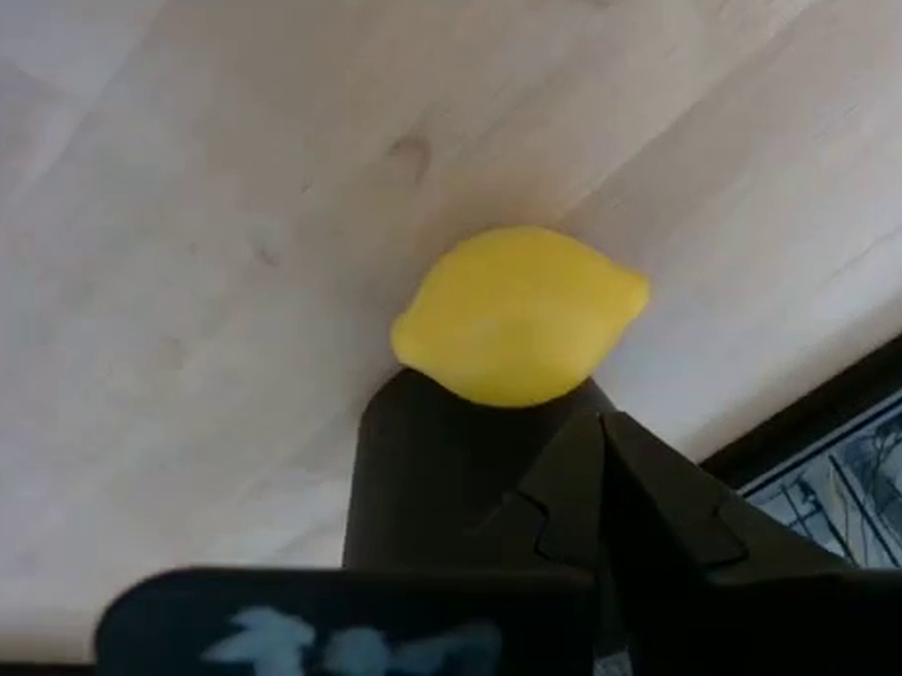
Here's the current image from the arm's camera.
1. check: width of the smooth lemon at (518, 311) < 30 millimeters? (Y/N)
N
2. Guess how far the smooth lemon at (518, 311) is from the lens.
~13.3 centimeters
